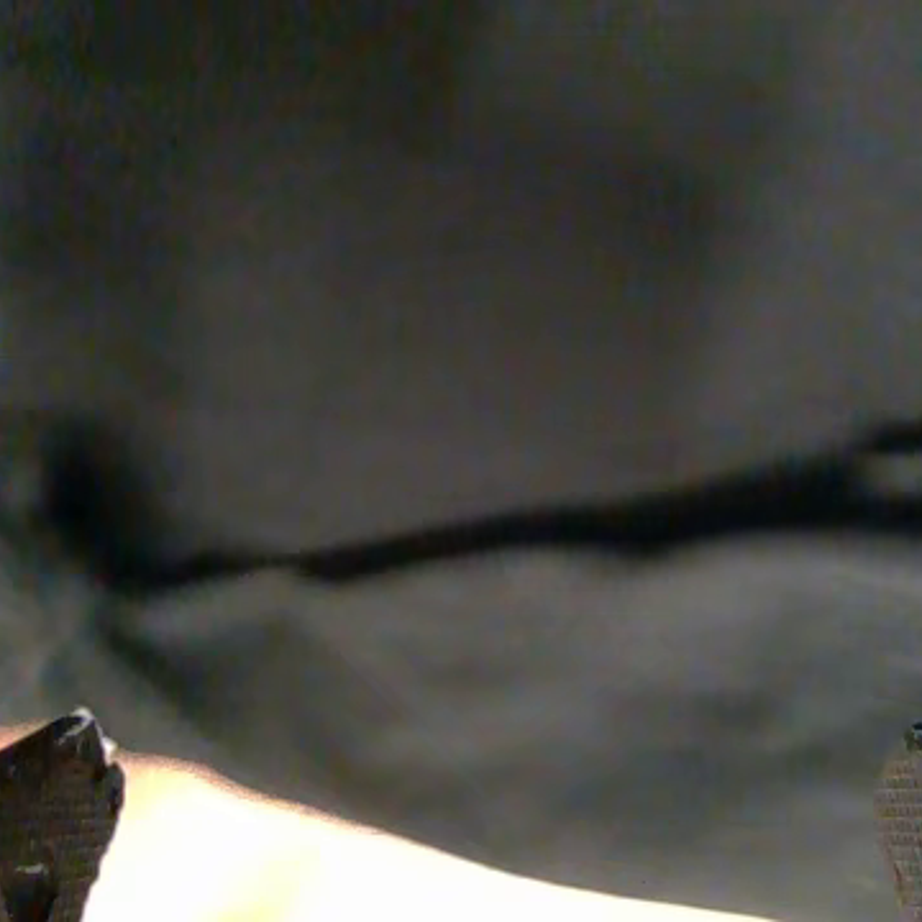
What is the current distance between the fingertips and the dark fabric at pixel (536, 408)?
13.7 cm
